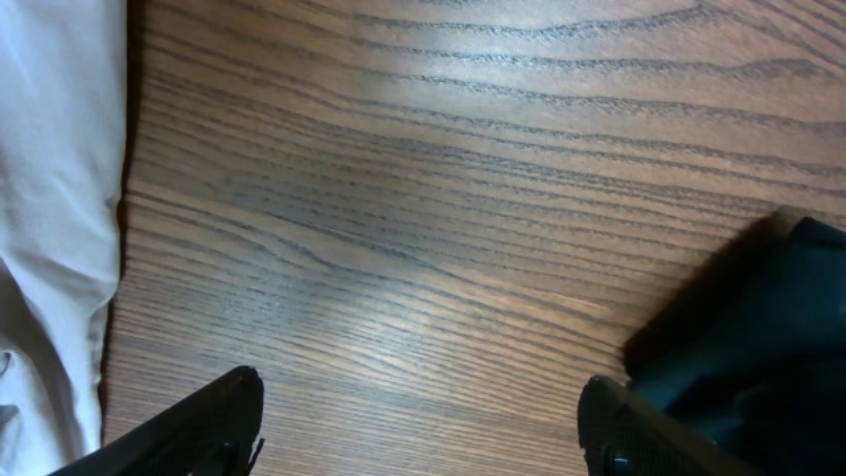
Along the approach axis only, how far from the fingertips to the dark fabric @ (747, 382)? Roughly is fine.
around 74 millimeters

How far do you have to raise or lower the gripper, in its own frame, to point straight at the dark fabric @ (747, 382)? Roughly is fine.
down: 72 millimeters

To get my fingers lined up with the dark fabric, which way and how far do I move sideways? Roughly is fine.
right: 147 millimeters

